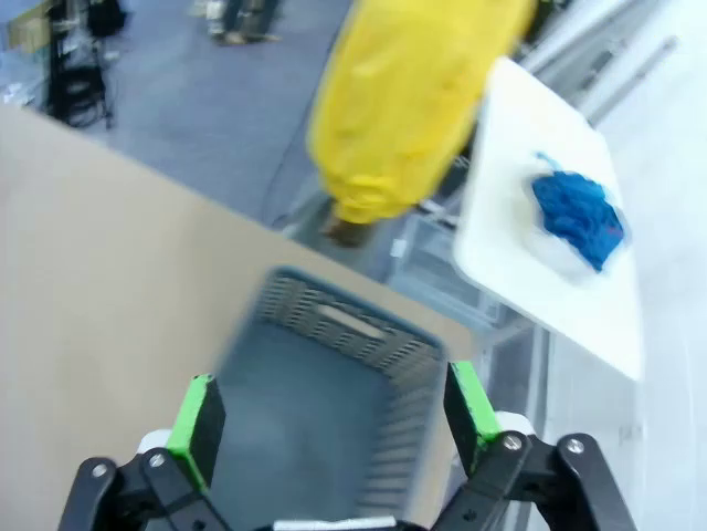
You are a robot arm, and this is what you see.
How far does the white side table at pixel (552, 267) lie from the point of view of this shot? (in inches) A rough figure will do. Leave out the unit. 32
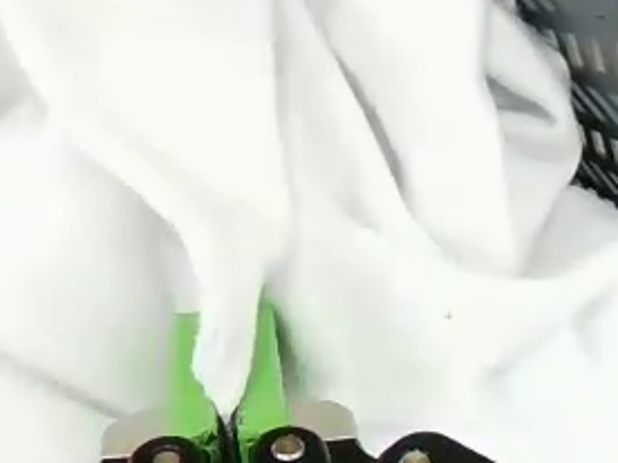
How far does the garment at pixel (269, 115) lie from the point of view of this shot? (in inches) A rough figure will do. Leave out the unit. 6
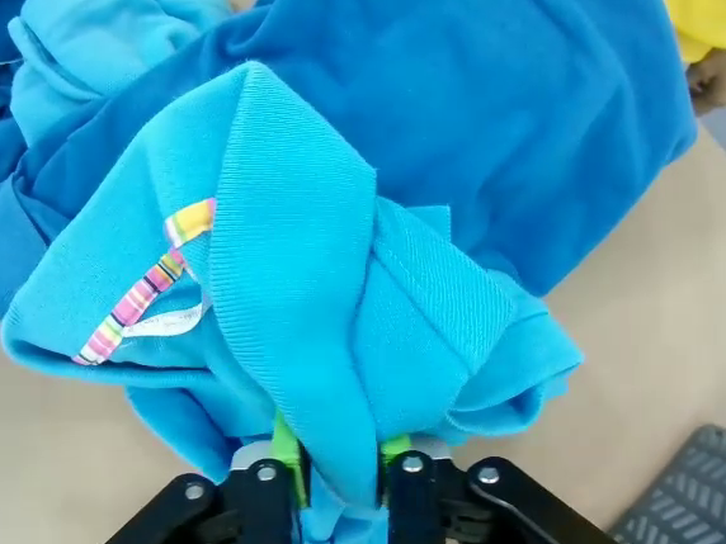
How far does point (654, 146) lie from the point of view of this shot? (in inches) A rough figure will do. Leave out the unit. 6
